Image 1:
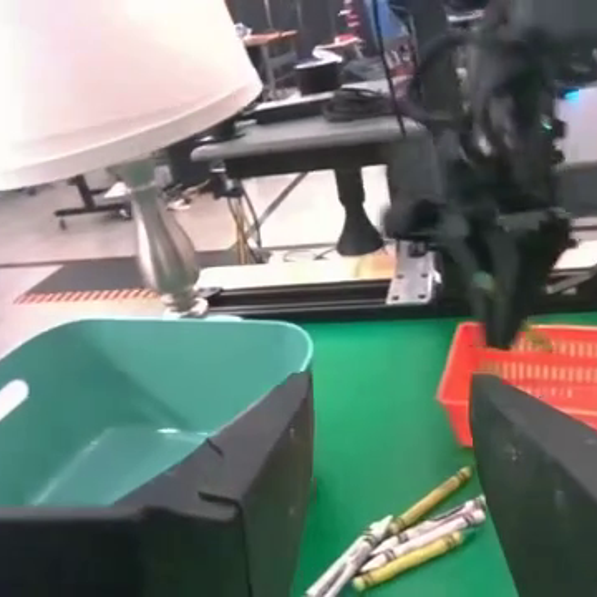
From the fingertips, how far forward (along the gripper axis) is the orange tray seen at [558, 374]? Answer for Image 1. 329 mm.
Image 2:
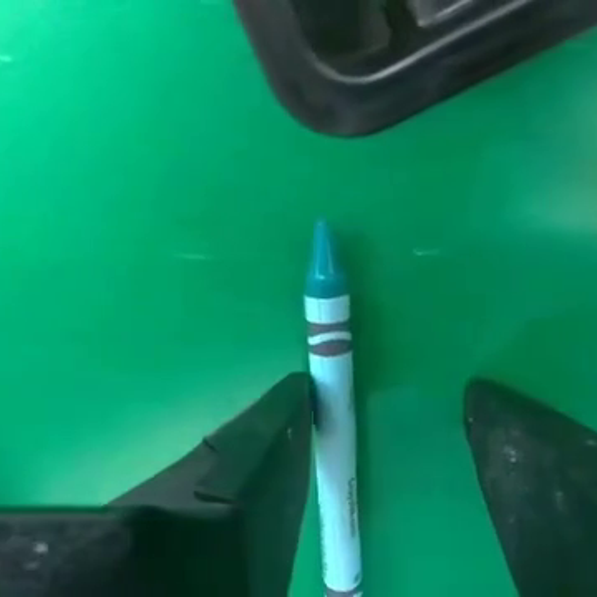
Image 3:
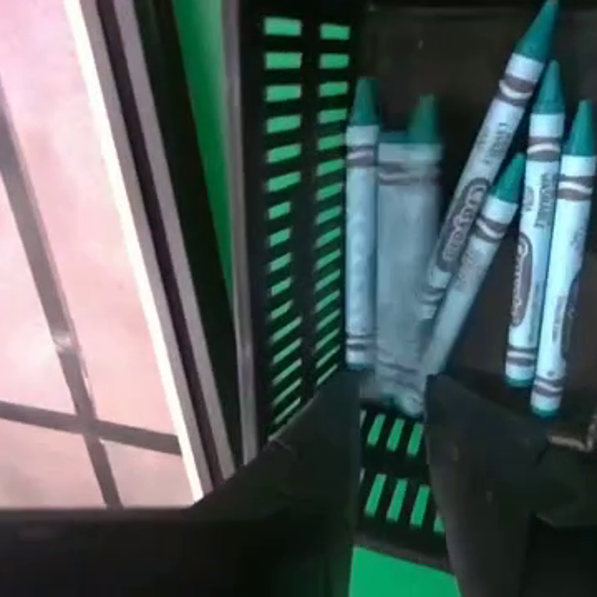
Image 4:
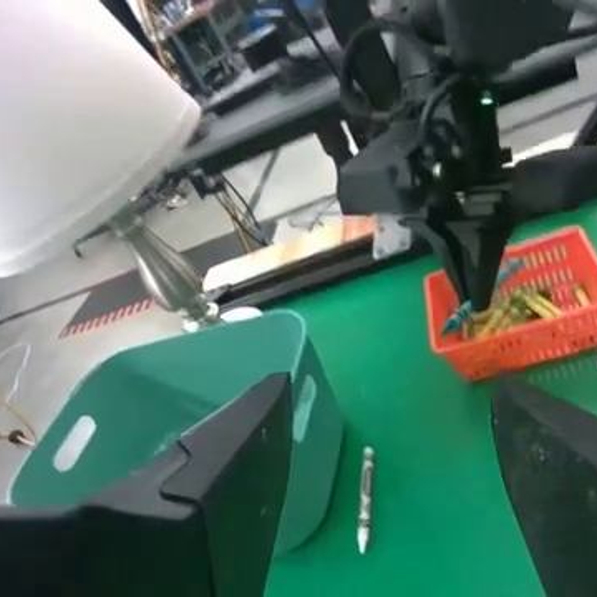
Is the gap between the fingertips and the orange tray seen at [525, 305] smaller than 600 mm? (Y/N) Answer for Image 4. Y.
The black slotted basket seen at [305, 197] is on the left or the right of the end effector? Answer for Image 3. Left.
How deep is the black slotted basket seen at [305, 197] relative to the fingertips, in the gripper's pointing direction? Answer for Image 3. 47 mm.
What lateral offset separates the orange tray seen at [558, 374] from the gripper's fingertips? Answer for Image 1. Right by 177 mm.
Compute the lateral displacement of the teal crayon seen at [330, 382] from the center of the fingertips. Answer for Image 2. Left by 13 mm.
